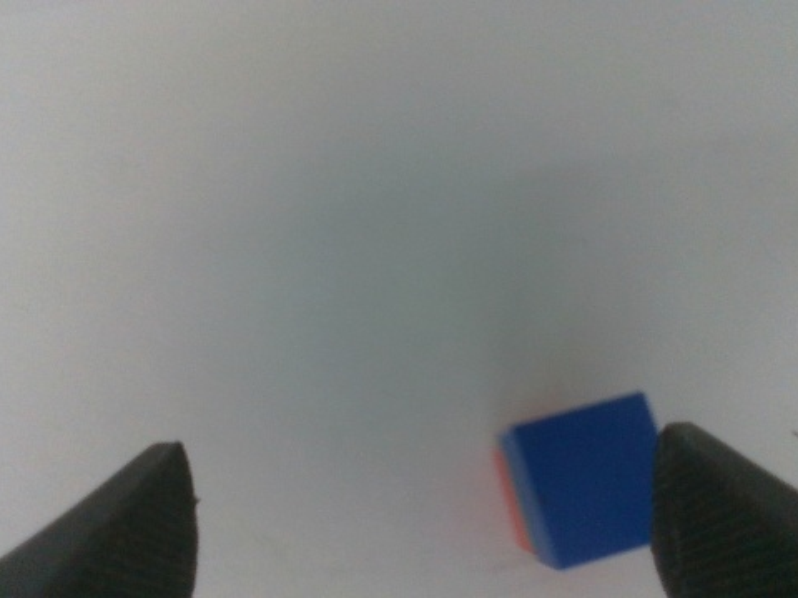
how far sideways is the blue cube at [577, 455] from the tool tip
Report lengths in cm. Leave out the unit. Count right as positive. +6.3
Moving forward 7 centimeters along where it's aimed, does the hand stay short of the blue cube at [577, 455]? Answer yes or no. yes
